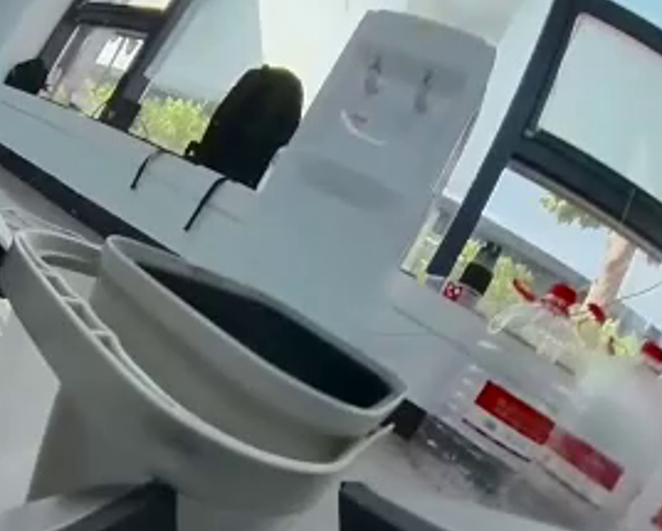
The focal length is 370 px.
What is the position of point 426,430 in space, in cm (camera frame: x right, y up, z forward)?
(23.4, -38.1, 83.0)

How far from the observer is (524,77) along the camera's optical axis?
1308 mm

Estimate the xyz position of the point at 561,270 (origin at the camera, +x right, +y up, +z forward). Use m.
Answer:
(0.834, -0.005, 1.290)

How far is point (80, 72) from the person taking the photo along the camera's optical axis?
181.0cm

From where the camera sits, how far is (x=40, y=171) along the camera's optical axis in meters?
1.29

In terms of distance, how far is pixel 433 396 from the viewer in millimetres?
944

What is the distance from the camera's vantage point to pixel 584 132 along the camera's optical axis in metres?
1.30

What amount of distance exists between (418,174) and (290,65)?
3.836 ft

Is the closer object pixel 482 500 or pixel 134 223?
pixel 482 500

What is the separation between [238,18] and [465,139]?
1482mm

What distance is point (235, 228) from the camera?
1113mm

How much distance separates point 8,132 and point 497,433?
226.0 centimetres

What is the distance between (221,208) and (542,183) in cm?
114.8

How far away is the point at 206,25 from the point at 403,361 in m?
1.82

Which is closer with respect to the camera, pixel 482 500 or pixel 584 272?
pixel 482 500

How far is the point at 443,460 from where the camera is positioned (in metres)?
0.76

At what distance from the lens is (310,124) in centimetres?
76.8

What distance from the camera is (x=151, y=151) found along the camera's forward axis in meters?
1.20

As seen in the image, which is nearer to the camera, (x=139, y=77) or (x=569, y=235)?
(x=569, y=235)

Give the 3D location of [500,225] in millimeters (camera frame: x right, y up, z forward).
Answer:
(612, 147, 1339)

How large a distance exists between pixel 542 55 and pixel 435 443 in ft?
4.69

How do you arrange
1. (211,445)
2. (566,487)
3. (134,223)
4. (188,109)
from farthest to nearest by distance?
(188,109) → (134,223) → (566,487) → (211,445)

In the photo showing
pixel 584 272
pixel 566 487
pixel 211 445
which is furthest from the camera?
pixel 584 272
